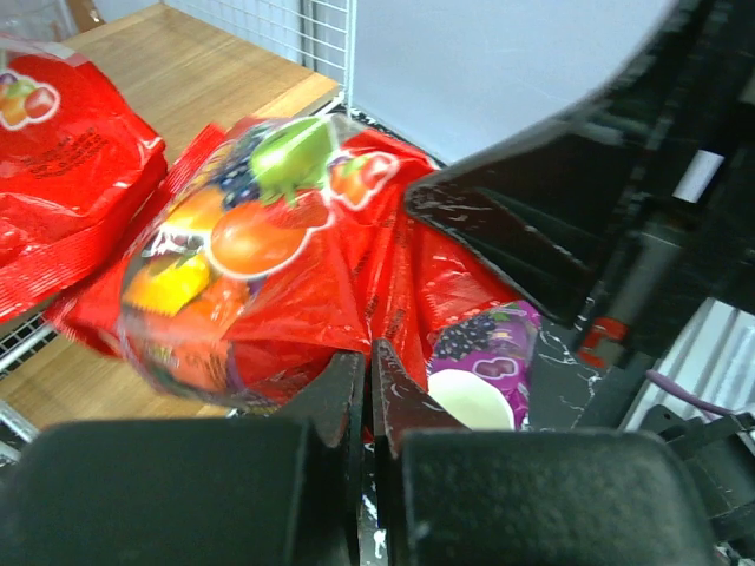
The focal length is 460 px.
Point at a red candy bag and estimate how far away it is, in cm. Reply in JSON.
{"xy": [287, 258], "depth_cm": 14.7}
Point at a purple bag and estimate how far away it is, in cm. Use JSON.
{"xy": [497, 397], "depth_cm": 34.6}
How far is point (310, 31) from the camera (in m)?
0.78
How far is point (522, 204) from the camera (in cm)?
14.6
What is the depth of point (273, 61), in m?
0.34
